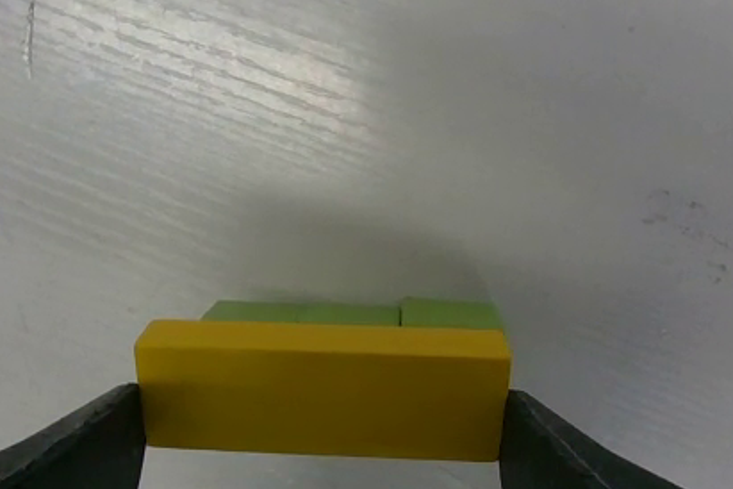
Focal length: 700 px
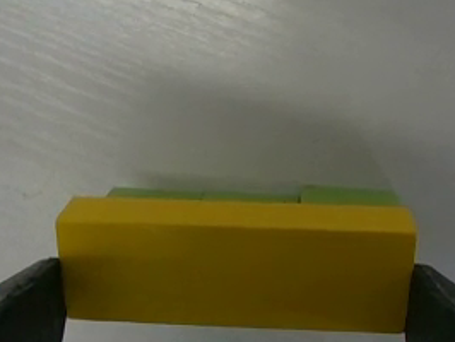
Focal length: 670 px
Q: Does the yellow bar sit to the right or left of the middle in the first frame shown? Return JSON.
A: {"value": "left"}
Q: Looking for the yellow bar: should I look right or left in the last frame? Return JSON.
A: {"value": "left"}
